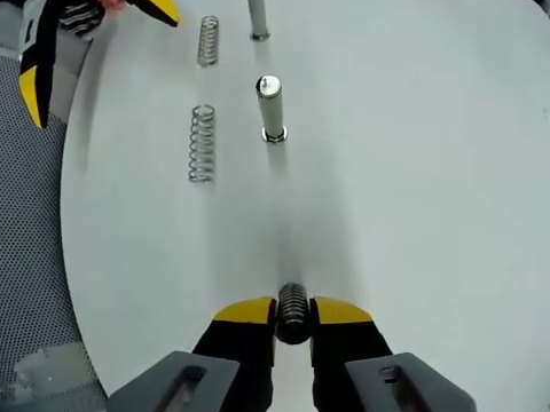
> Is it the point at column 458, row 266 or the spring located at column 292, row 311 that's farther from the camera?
It's the point at column 458, row 266.
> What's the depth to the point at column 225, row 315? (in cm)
Close to 9.1 cm.
